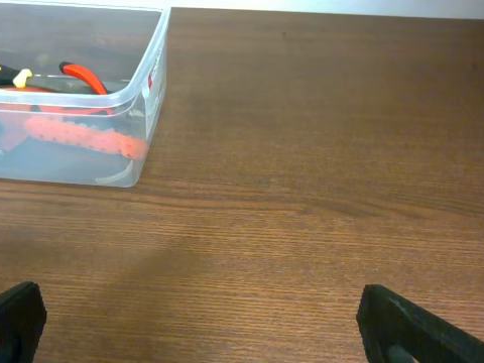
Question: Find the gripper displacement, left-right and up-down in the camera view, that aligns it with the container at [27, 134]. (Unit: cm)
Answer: 12.5 left / 0.4 up

